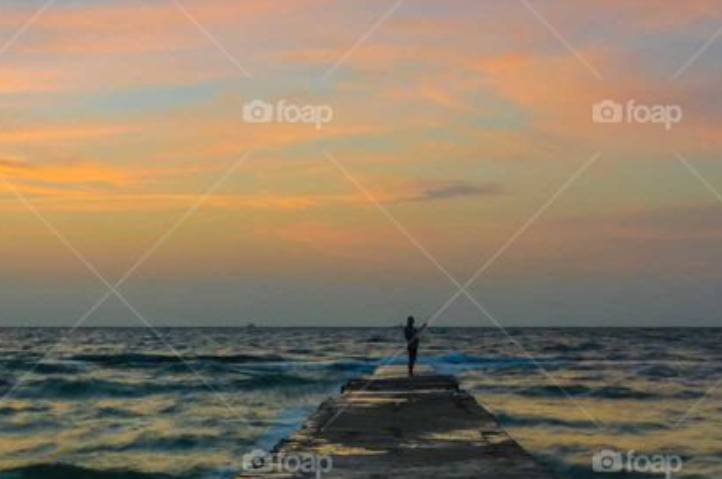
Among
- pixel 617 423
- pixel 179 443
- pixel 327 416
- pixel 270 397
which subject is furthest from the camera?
pixel 270 397

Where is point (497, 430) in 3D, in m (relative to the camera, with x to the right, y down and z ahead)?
(1.58, 2.26, 12.81)

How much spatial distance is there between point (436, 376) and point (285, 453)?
1716 cm

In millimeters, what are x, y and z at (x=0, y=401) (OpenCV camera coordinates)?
(-11032, 4978, 31237)

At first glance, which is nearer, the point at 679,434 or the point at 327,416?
the point at 327,416

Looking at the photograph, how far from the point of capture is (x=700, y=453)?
18.9m

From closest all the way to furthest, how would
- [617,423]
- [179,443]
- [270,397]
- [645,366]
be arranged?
1. [179,443]
2. [617,423]
3. [270,397]
4. [645,366]

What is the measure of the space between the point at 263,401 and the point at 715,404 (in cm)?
1243

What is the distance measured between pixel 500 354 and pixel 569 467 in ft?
173

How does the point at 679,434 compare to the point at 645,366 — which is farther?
the point at 645,366

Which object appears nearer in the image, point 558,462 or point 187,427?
point 558,462

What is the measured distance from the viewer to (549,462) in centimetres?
1751

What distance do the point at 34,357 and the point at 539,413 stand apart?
4320 centimetres

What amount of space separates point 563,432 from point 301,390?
47.2 ft

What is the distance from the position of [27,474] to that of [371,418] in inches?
224

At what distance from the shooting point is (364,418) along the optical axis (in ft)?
48.2

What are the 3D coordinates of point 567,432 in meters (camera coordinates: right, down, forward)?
(4.09, 3.88, 21.93)

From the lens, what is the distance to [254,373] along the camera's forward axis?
4425 centimetres

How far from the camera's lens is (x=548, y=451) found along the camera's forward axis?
18738 mm

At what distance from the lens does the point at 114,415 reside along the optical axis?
25.9 metres

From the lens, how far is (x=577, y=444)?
1986 cm

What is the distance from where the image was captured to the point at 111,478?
16.0 metres

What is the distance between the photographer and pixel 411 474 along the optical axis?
8972 millimetres
